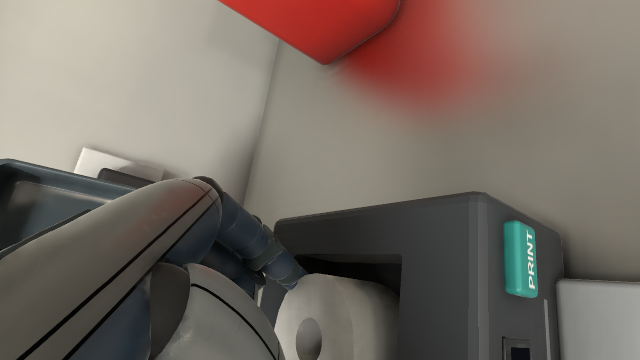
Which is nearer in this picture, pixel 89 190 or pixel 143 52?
pixel 89 190

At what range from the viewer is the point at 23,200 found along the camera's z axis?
196mm

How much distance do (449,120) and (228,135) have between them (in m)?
0.321

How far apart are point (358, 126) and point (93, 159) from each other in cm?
28.2

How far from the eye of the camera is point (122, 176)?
0.355 m

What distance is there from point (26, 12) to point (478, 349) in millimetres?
488

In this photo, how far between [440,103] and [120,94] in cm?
35.4

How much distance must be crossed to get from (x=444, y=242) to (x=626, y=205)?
90 mm

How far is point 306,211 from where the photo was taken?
34.5 centimetres

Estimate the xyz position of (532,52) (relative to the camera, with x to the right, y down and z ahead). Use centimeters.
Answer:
(12.7, -7.6, 20.6)

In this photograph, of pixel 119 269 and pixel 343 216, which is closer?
pixel 119 269

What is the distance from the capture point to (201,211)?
0.340ft

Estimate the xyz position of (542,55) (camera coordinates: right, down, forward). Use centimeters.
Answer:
(12.9, -7.2, 20.1)

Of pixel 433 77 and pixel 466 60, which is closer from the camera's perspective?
pixel 466 60

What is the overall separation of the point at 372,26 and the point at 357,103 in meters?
0.074

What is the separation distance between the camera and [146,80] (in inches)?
16.55

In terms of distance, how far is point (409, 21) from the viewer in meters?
0.306

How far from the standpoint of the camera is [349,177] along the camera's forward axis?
12.09 inches

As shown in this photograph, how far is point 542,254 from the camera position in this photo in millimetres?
145

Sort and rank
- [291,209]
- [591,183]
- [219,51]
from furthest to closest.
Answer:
[219,51] > [291,209] > [591,183]

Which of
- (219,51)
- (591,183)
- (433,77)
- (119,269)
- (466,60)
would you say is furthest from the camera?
(219,51)

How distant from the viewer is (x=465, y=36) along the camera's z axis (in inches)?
9.86

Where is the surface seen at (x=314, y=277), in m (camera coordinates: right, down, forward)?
(-0.003, 0.047, 0.166)
